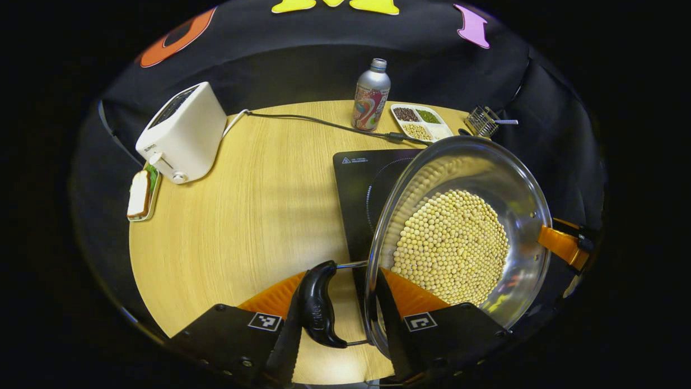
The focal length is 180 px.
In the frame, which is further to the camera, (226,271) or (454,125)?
(454,125)

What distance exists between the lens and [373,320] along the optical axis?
0.089 meters

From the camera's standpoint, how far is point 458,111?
0.474m

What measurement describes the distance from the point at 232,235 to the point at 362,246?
209 mm

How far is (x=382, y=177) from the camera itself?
9.81 inches

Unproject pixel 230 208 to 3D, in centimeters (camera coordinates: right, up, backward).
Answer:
(-20.2, -2.6, -26.8)

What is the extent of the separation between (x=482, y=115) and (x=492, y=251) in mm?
464

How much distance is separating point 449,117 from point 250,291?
2.231 feet

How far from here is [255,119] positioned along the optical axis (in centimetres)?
37.7

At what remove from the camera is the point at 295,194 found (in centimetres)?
29.1

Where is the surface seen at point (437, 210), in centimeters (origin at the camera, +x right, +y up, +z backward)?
(10.2, -2.0, -17.9)

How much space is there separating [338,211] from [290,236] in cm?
8.6

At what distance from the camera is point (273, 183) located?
29.8 centimetres

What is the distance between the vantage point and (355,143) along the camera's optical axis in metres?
0.351

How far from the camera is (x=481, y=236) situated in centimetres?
16.8

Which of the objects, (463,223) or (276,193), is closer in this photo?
(463,223)

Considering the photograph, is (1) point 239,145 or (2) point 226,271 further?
(1) point 239,145

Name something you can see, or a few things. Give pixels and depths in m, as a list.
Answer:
- induction cooktop (357, 185): 0.244 m
